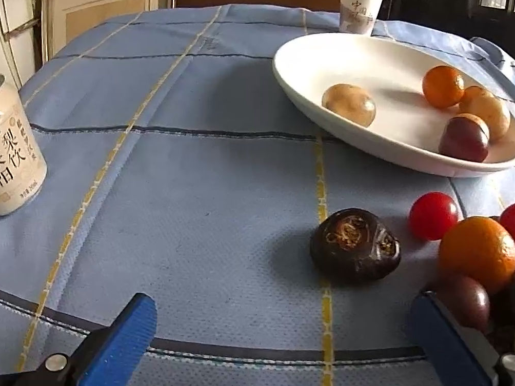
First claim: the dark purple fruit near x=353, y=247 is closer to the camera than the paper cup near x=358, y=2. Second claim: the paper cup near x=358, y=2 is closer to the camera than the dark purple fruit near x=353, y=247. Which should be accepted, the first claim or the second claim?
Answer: the first claim
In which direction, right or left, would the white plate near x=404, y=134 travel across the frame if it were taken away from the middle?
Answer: right
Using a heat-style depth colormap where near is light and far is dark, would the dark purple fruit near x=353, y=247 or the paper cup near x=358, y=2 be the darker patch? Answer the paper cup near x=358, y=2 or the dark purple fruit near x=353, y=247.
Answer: the paper cup
